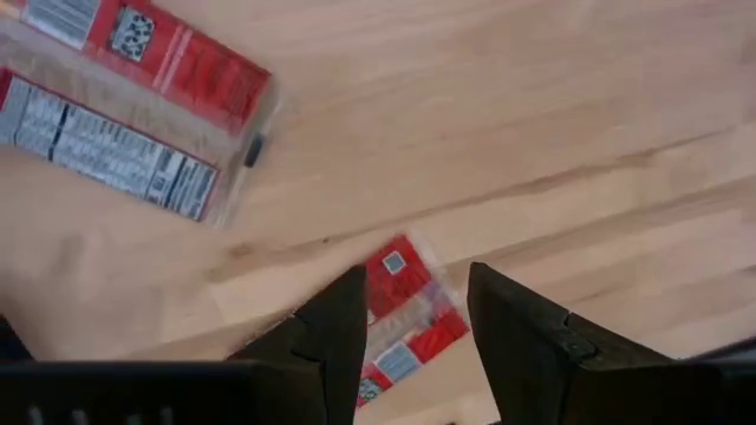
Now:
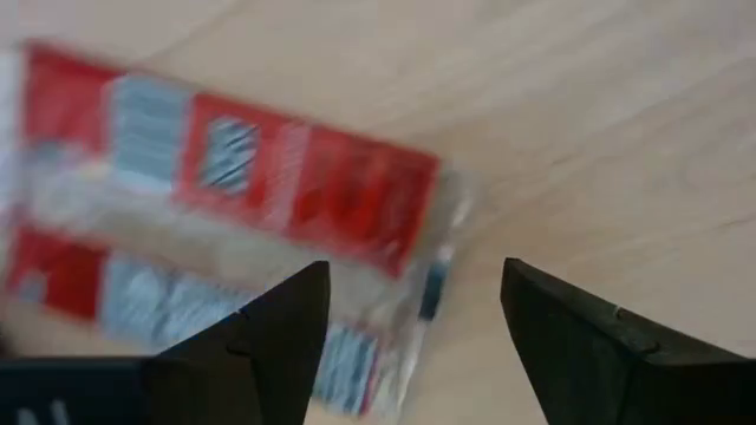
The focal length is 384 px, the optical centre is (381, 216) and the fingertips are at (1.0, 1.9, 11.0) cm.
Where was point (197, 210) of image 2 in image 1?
[102, 65]
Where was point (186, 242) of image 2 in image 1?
[86, 85]
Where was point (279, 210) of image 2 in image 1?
[165, 80]
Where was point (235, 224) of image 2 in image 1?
[131, 81]
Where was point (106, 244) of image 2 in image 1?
[10, 70]
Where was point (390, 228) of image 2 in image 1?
[235, 108]
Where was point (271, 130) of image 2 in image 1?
[166, 26]
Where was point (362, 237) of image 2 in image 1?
[218, 109]
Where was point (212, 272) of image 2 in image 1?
[104, 110]
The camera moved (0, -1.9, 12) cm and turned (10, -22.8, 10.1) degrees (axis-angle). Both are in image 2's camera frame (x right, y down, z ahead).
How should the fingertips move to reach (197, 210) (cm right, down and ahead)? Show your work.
Match in image 1: (102, 65)
Lens distortion: small
Without the rotation = (102, 65) rotated by (-10, 22.8, -10.1) degrees = (285, 186)
Disparity in x = 285 - 197 = 88 px
Pixels from centre = 285 - 381 = -96 px
Depth = (focal length * move right - pixels from centre * move ahead) / disparity = (384 * 0 - (-96) * 12) / 88 = (0 - (-1152)) / 88 = 1152 / 88 = 13.1 cm
Right of the camera = (x - centre x) * depth / focal length = (197 - 381) * 13.1 / 384 = -6.3 cm
Down from the camera = (y - centre y) * depth / focal length = (210 - 216) * 13.1 / 384 = -0.2 cm
Offset = (right, down, depth) - fingertips = (-6.3, -0.2, 13.1) - (1.0, 1.9, 11.0) = (-7.3, -2.1, 2.1) cm
Between the fingers? no
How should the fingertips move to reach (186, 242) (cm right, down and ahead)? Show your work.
Match in image 1: (86, 85)
Lens distortion: small
Without the rotation = (86, 85) rotated by (-10, 22.8, -10.1) degrees = (276, 204)
Disparity in x = 276 - 186 = 90 px
Pixels from centre = 276 - 381 = -105 px
Depth = (focal length * move right - pixels from centre * move ahead) / disparity = (384 * 0 - (-105) * 12) / 90 = (0 - (-1260)) / 90 = 1260 / 90 = 14.0 cm
Right of the camera = (x - centre x) * depth / focal length = (186 - 381) * 14.0 / 384 = -7.1 cm
Down from the camera = (y - centre y) * depth / focal length = (242 - 216) * 14.0 / 384 = 0.9 cm
Offset = (right, down, depth) - fingertips = (-7.1, 0.9, 14.0) - (1.0, 1.9, 11.0) = (-8.1, -1.0, 3.0) cm
Between the fingers? no
